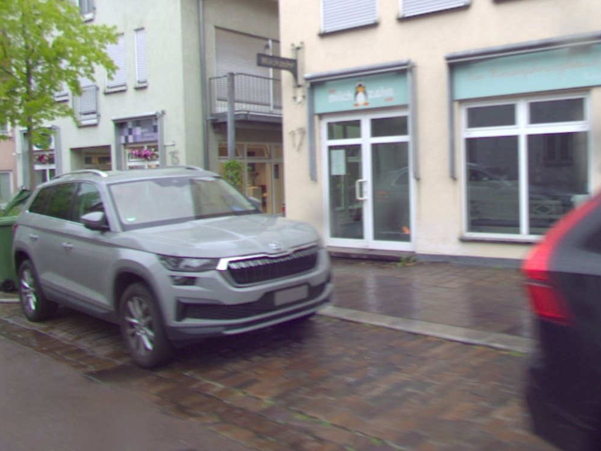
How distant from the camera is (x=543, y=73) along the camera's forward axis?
766cm

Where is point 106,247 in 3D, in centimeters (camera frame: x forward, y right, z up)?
(561, -170, -19)

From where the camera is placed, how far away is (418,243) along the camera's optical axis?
929 cm

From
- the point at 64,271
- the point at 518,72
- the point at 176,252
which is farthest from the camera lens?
the point at 518,72

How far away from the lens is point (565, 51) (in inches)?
291

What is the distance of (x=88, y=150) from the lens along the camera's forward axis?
17.3 metres

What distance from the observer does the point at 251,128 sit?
14.7 m

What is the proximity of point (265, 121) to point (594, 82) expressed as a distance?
349 inches

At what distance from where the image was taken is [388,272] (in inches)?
374

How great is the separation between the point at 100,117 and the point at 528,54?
12268mm

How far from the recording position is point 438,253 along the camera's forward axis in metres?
9.00

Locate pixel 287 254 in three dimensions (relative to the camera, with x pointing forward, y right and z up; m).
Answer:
(5.18, -0.09, -0.24)

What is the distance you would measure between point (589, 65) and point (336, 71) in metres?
4.22

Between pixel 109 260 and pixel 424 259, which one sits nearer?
pixel 109 260

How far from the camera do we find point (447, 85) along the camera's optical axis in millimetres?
8651

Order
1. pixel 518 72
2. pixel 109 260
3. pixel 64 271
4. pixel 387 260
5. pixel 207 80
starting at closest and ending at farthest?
pixel 109 260, pixel 64 271, pixel 518 72, pixel 387 260, pixel 207 80

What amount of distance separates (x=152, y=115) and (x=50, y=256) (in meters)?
9.14

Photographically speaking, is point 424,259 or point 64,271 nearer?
point 64,271

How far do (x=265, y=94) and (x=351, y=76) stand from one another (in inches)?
281

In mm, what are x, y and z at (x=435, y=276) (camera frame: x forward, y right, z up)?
(9035, 2075, -769)

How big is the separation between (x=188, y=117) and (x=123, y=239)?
9.43 m

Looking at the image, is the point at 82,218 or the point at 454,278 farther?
the point at 454,278

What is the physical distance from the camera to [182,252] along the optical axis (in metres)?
4.92
